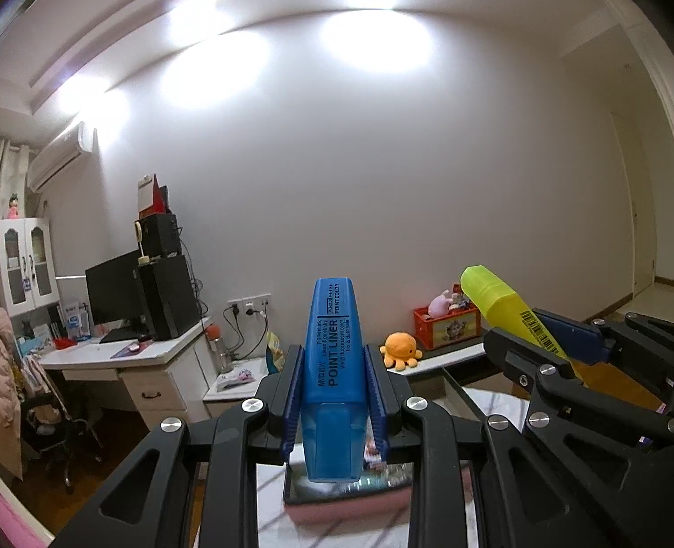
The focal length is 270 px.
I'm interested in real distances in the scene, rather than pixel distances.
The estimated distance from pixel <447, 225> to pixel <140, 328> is 5.9 feet.
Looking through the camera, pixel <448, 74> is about 4.2 feet away.
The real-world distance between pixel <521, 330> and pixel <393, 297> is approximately 4.4 feet.
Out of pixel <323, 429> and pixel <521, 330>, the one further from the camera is pixel <521, 330>.
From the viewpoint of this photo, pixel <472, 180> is 4.6 feet away.
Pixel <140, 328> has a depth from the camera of 4.0 feet.
